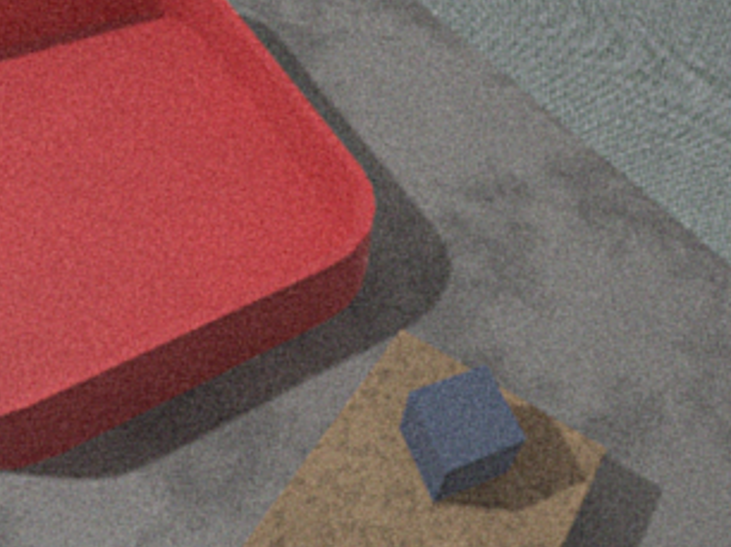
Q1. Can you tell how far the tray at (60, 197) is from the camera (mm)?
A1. The estimated depth of the tray at (60, 197) from the camera is 428 millimeters.

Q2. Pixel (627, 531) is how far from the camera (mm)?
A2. The camera is separated from pixel (627, 531) by 350 millimeters.

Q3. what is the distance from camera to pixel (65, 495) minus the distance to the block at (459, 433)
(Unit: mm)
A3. With the block at (459, 433) set to zero depth, pixel (65, 495) sits at 52 millimeters.

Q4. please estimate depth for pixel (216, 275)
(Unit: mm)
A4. Pixel (216, 275) appears at a camera distance of 408 millimeters.

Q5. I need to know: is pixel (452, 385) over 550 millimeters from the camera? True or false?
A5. False

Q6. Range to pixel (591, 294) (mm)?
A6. The camera is separated from pixel (591, 294) by 422 millimeters.

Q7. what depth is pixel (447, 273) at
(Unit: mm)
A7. The distance between the lens and pixel (447, 273) is 423 millimeters.

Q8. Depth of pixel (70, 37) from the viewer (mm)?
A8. The distance between the lens and pixel (70, 37) is 497 millimeters.

